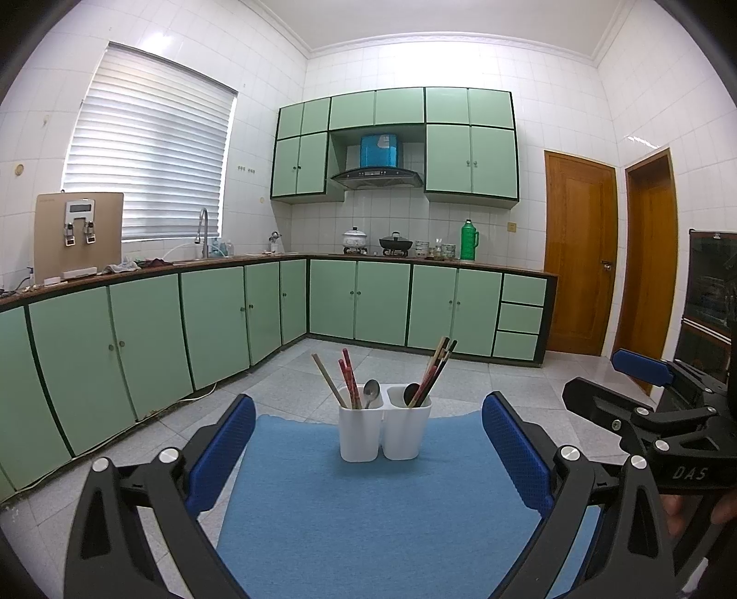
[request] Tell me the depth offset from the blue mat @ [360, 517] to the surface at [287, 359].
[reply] 1.81m
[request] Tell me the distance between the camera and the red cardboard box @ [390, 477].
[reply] The camera can't see the red cardboard box from here.
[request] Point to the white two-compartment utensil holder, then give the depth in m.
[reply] [384, 430], 0.44m
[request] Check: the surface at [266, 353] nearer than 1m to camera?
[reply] No
